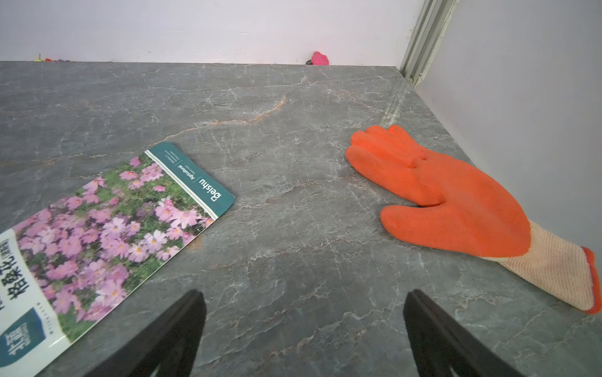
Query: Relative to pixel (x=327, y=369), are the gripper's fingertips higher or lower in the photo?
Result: Higher.
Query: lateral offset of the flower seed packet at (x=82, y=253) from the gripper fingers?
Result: Left by 16 centimeters.
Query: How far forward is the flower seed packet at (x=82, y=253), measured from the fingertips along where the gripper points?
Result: About 5 centimeters.
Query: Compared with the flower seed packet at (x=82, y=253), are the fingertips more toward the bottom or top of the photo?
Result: Bottom.
